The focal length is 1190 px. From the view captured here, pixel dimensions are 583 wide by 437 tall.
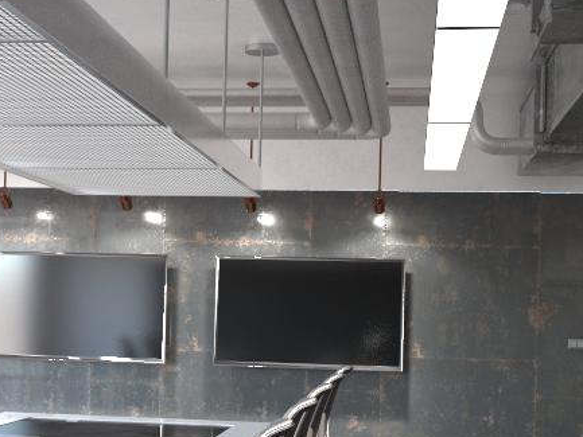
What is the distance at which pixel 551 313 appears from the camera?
10129 millimetres

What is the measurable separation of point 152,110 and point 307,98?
8.55ft

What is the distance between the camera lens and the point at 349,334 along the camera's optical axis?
10151mm

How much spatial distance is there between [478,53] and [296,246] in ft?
19.8

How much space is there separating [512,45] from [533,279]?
8.24ft

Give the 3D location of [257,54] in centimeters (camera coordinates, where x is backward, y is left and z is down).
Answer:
(-858, 24, -116)

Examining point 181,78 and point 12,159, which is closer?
point 12,159

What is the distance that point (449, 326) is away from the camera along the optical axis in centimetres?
1020

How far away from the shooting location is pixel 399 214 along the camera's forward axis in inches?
406

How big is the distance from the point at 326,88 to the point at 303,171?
3402mm

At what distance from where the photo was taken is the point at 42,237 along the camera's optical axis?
10618mm

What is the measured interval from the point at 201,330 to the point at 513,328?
8.77 ft

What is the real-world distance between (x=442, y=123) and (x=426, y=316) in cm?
440

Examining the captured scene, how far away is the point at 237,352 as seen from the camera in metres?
10.2

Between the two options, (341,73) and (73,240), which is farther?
(73,240)

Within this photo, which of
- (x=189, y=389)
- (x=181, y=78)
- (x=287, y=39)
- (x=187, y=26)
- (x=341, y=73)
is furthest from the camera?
(x=189, y=389)

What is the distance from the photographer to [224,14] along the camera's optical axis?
7.62m

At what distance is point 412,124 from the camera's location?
10364mm

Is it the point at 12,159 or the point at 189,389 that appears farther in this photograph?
the point at 189,389

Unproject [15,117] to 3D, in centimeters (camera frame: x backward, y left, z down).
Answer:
(-521, 121, -44)

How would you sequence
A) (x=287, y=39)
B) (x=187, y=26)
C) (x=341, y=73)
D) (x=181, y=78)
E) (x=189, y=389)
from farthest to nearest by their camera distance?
(x=189, y=389) > (x=181, y=78) > (x=187, y=26) > (x=341, y=73) > (x=287, y=39)

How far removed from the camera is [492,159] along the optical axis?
33.7 feet

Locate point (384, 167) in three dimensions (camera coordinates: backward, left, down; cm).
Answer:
(-1036, -79, -43)
